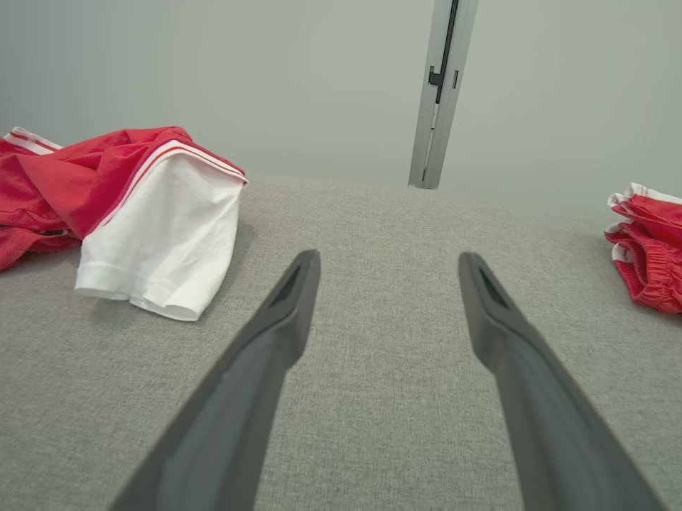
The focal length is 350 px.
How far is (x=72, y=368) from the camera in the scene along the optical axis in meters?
0.23

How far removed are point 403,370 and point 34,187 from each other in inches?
12.97

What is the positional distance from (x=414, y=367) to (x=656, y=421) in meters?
0.16

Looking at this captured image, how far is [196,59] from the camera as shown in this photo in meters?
0.72

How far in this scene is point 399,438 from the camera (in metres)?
0.20

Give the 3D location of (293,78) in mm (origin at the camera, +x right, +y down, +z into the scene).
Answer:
(-97, -368, 717)

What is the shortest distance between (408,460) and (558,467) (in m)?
0.15

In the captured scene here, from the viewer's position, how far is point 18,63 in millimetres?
759

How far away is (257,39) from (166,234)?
585 millimetres

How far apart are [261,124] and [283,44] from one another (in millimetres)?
171

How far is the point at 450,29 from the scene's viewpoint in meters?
0.64

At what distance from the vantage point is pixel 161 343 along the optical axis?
243mm

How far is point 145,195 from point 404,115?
0.61m

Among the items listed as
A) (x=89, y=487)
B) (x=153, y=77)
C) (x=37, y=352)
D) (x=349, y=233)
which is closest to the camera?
(x=89, y=487)

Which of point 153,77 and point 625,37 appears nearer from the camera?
point 625,37

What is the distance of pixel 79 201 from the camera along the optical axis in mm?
270

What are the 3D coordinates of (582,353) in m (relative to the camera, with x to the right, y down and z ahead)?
(0.175, 0.072, 0.235)

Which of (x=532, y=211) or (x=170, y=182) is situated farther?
(x=532, y=211)

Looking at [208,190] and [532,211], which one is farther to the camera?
[532,211]

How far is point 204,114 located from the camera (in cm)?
78.0

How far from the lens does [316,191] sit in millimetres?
448

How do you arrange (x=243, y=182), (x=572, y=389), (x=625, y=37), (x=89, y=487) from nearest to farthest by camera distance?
(x=572, y=389)
(x=89, y=487)
(x=243, y=182)
(x=625, y=37)

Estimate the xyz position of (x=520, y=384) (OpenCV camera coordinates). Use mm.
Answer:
(36, 26, 67)
